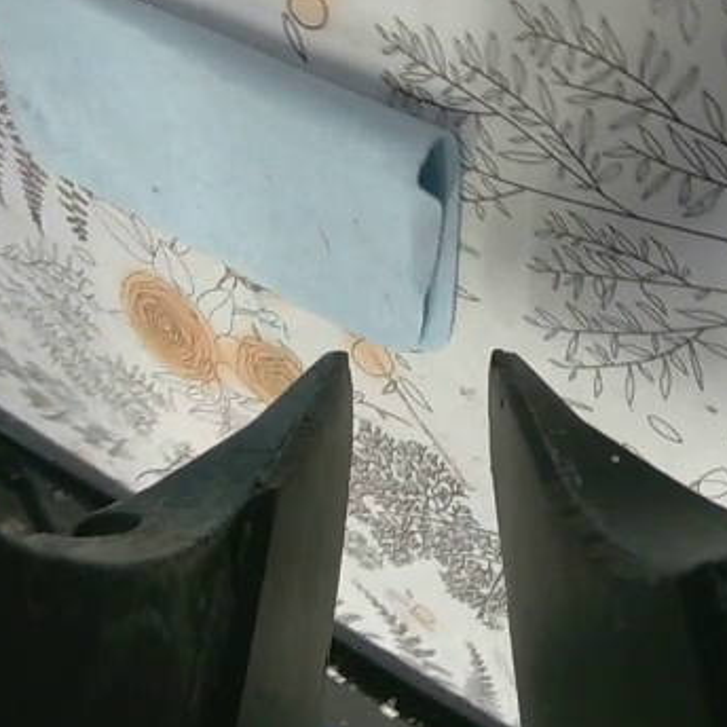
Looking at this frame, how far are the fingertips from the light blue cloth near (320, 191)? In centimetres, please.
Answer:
4.9 cm
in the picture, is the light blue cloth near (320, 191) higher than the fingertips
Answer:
yes
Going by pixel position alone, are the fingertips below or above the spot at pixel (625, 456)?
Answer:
above
